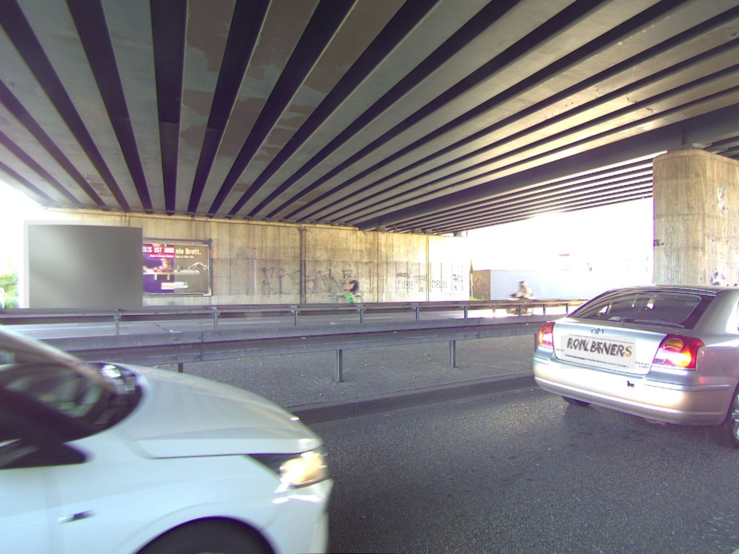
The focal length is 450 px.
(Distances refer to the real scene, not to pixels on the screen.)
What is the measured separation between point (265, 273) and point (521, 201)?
14.5 metres

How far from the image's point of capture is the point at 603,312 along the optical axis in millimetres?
4587

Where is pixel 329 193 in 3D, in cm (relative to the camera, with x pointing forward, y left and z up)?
(2002, 177, 356)

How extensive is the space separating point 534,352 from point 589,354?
639mm

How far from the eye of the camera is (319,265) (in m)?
28.2

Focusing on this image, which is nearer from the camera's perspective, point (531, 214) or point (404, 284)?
point (531, 214)

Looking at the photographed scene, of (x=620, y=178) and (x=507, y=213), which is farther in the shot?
(x=507, y=213)

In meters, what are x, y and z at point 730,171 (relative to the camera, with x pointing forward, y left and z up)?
(13.49, -10.41, 2.92)

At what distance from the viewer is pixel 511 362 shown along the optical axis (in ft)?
23.7

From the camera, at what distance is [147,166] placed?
15.1m

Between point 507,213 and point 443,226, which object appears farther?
point 443,226

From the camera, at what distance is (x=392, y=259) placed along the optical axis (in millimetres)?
31026

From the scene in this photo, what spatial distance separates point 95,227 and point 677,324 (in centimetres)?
2391

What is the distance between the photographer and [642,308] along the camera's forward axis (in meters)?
4.54

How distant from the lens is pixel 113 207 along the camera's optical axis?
73.7 feet

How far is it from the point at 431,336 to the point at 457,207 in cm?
1940

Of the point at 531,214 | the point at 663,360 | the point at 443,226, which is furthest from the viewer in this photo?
the point at 443,226

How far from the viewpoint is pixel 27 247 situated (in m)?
20.3

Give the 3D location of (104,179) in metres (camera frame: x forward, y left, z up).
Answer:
(20.00, 11.85, 4.19)

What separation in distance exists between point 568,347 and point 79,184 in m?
19.7

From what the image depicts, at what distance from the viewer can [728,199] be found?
44.0ft

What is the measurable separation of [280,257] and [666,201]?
1944cm

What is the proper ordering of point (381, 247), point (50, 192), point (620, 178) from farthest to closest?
point (381, 247), point (50, 192), point (620, 178)
